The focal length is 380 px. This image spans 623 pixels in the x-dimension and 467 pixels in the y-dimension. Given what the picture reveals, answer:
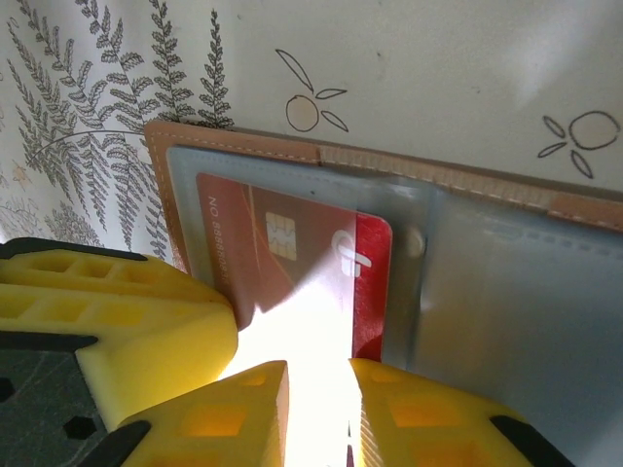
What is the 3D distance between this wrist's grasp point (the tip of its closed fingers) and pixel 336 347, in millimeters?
8

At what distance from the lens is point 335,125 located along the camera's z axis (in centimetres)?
7.8

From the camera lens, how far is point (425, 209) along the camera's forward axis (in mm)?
71

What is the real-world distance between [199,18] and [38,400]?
0.089 m

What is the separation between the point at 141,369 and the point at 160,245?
68 millimetres

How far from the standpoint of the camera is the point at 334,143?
81mm

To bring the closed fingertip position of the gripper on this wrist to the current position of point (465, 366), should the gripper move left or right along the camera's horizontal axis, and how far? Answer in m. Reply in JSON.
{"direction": "right", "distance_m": 0.030}

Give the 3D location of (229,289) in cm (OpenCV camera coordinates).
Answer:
(-2.5, 1.7, 11.2)

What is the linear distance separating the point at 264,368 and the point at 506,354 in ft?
0.164

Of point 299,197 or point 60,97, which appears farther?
point 60,97

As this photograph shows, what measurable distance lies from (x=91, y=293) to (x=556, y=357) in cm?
10.4

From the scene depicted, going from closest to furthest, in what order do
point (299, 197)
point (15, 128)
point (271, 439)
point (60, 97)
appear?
1. point (271, 439)
2. point (299, 197)
3. point (60, 97)
4. point (15, 128)

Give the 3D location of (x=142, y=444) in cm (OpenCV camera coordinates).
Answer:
(-2.6, 3.2, 5.7)

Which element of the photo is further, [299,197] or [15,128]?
[15,128]

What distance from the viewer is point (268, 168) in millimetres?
86

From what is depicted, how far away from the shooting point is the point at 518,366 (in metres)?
0.072

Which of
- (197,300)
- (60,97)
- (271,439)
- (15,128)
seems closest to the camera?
(271,439)

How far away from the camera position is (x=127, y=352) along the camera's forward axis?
8.1cm

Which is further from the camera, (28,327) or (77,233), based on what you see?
(77,233)

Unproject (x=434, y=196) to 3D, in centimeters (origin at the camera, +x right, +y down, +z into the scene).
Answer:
(2.2, -0.7, 7.0)

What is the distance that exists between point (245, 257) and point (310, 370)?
36 millimetres

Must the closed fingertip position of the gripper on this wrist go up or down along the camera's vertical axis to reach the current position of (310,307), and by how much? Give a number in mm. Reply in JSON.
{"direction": "up", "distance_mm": 17}

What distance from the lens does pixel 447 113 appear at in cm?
6.5

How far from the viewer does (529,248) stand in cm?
6.3

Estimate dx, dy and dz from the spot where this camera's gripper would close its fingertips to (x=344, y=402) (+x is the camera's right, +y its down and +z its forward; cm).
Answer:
(0.7, 1.0, 1.0)

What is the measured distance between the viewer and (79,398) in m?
0.078

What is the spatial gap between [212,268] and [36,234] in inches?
7.08
